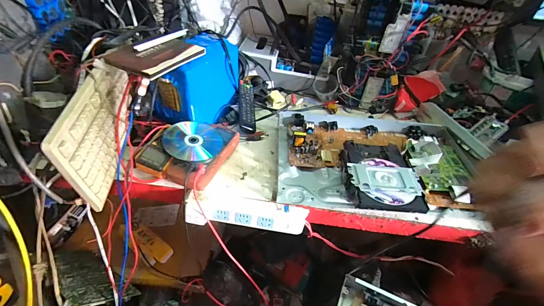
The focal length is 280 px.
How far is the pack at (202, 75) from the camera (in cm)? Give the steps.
Opposite edges: (202, 33), (202, 122)
True span across the line of sight ≈ 20.7 cm
Apparent span = 122 - 33 = 89 px
Distance from the camera = focal length * true span / apparent span = 280 * 20.7 / 89 = 65.1 cm
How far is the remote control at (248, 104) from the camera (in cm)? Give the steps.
Opposite edges: (246, 82), (247, 134)
True span across the line of sight ≈ 12.9 cm
Apparent span = sqrt((247 - 246)^2 + (134 - 82)^2) = 52 px
Distance from the camera = focal length * true span / apparent span = 280 * 12.9 / 52 = 69.5 cm
